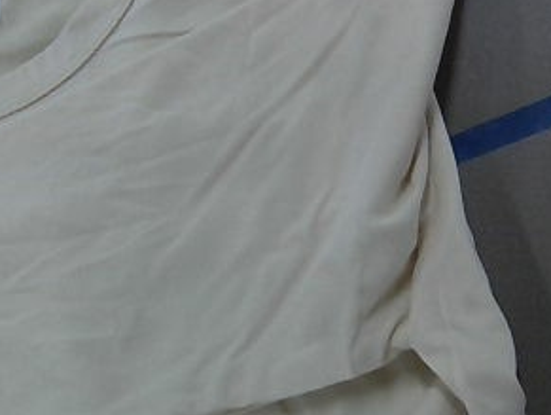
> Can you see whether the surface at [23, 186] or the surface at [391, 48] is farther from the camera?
It's the surface at [23, 186].
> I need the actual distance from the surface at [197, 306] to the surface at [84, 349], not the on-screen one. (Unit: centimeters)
Straight line: 4.6 cm.
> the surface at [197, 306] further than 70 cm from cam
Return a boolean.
False
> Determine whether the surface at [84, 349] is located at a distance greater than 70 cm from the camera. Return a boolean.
False
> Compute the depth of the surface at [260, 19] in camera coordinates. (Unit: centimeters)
Close to 32.3 cm.
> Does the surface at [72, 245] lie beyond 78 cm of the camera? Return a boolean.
False
